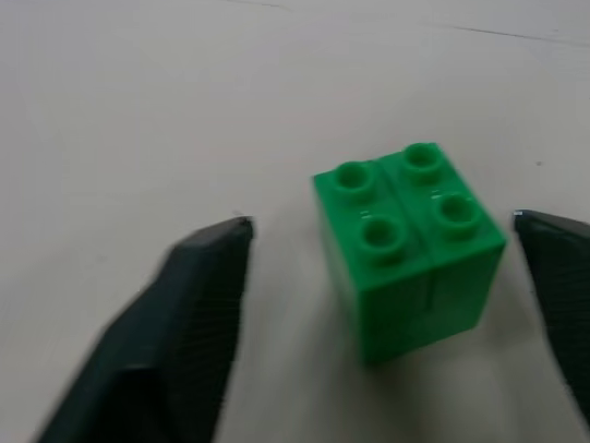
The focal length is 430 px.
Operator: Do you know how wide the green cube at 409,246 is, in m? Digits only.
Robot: 0.032
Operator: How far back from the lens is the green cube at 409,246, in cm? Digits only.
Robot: 8.6
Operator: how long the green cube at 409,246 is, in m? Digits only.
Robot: 0.047
